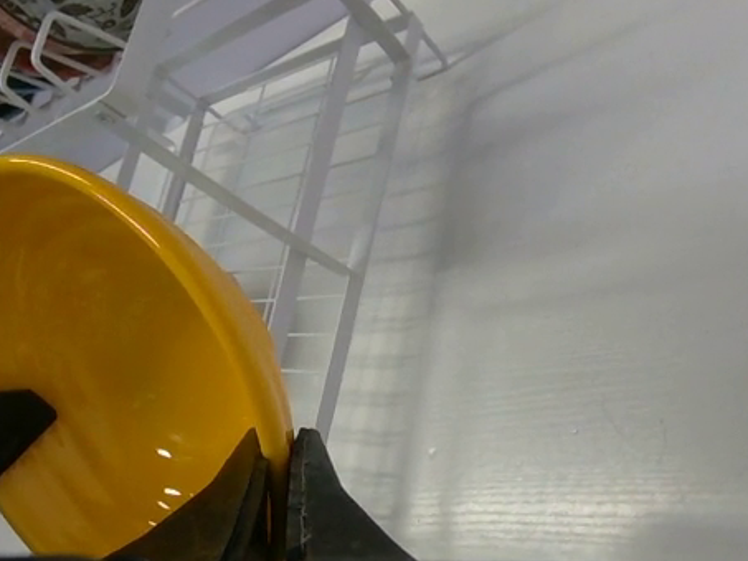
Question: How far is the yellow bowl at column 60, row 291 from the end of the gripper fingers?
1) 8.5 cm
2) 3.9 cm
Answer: 1) 8.5 cm

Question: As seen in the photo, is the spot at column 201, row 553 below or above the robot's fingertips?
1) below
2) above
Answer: 1) below

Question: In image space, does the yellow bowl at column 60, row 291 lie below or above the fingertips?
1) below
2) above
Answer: 2) above

